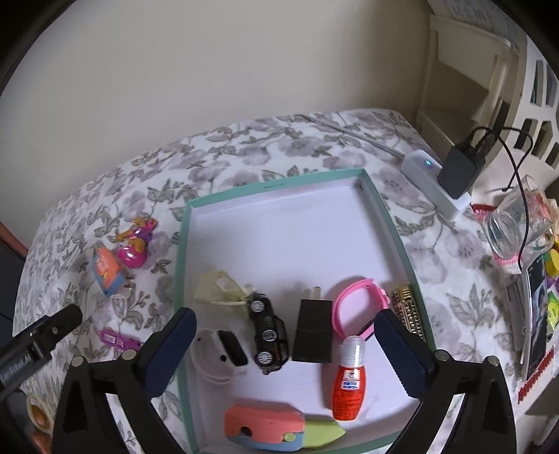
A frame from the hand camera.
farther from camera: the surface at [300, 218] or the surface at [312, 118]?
The surface at [312, 118].

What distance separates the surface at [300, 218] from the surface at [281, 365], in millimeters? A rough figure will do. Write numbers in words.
One hundred sixty-two millimetres.

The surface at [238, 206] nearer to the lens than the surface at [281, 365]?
No.

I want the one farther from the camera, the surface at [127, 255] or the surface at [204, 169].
The surface at [204, 169].

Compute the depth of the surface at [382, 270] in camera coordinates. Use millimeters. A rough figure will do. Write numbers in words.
Two hundred eight millimetres.

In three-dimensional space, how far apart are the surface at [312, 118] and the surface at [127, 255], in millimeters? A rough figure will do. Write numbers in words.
Three hundred ninety-two millimetres.

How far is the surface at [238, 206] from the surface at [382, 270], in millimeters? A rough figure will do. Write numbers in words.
One hundred eighty-eight millimetres.

